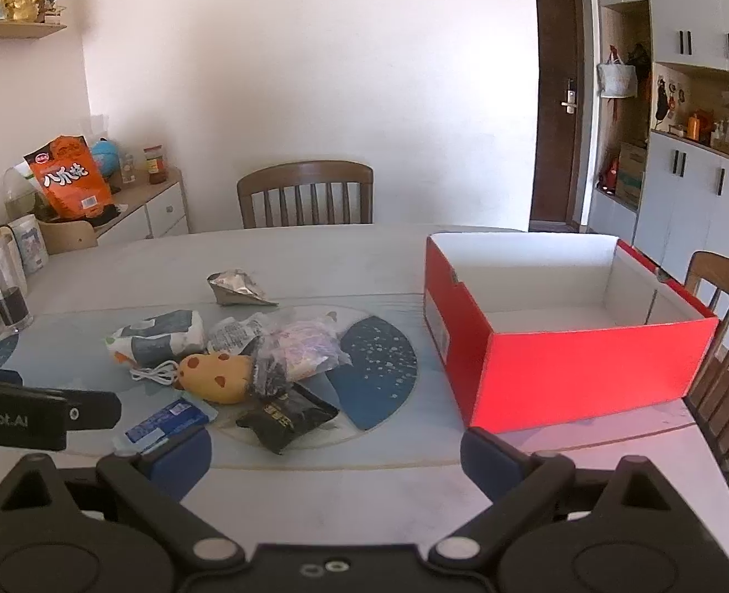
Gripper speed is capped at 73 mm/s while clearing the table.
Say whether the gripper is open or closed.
Open.
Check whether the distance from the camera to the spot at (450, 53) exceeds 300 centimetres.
no
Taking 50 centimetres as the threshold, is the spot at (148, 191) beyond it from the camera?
yes
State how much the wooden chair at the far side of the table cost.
Can't tell from the photo.
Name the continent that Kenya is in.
Africa.
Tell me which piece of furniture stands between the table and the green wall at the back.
A chair, but the wall is white.
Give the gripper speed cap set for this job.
73 mm/s.
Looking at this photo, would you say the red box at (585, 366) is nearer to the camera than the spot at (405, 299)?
yes
